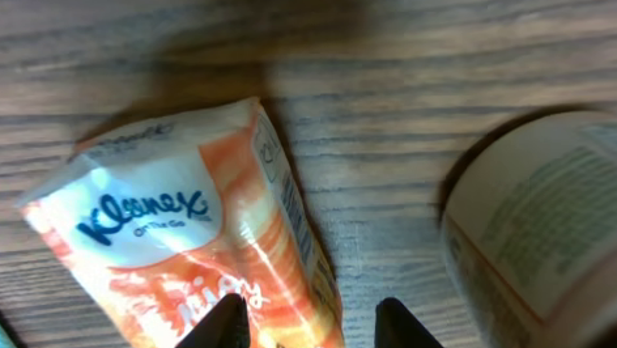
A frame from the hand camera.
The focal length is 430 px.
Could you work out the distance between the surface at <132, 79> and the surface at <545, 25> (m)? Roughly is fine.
0.10 metres.
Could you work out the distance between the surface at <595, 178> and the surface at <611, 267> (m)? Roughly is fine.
0.02 metres.
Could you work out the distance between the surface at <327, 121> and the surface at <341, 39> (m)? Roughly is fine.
0.02 metres.
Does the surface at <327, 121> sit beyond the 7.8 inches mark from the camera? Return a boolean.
False
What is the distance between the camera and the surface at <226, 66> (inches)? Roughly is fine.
4 inches.
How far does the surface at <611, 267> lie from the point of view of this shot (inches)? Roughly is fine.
3 inches.
